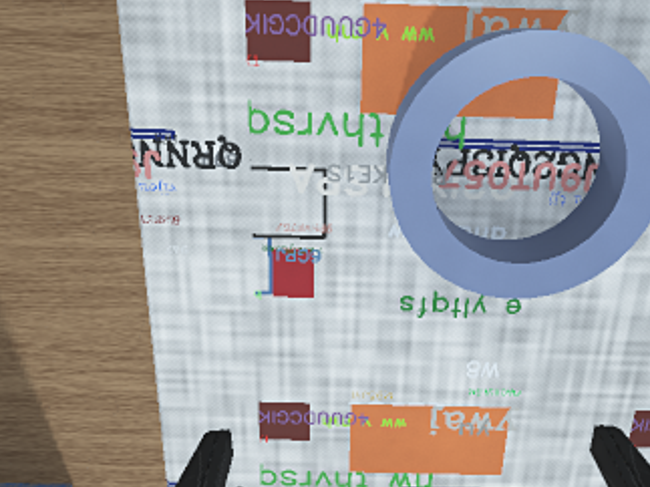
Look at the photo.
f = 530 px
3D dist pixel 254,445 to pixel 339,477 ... 4.9 cm
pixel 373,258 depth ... 24.4 cm
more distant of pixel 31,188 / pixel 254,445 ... Pixel 31,188
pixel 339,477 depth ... 29.8 cm
